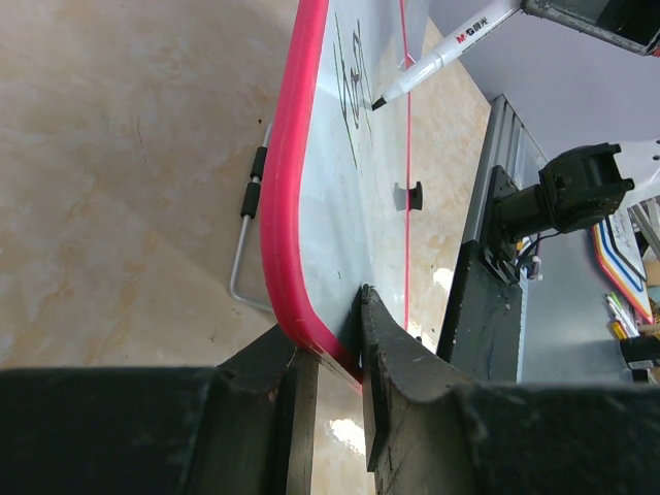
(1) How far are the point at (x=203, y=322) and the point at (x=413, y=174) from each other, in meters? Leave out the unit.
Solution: 0.288
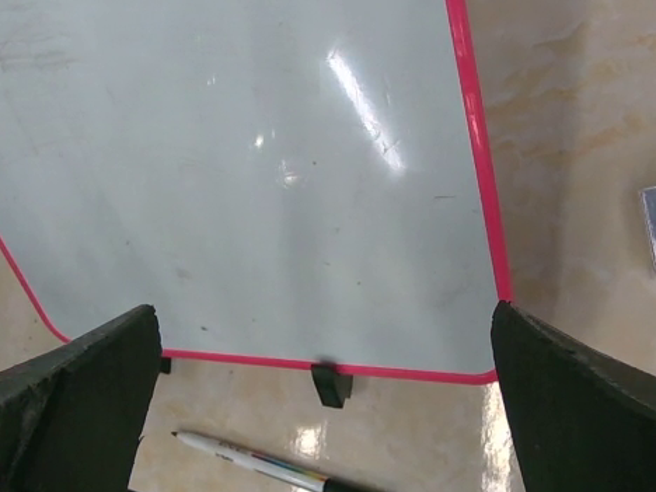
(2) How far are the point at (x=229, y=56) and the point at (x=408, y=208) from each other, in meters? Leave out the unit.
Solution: 0.100
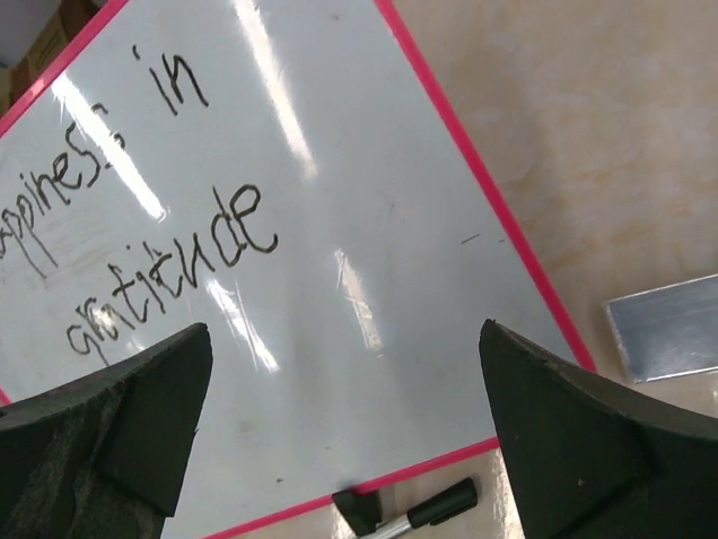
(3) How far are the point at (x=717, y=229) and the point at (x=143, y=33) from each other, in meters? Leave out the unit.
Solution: 0.294
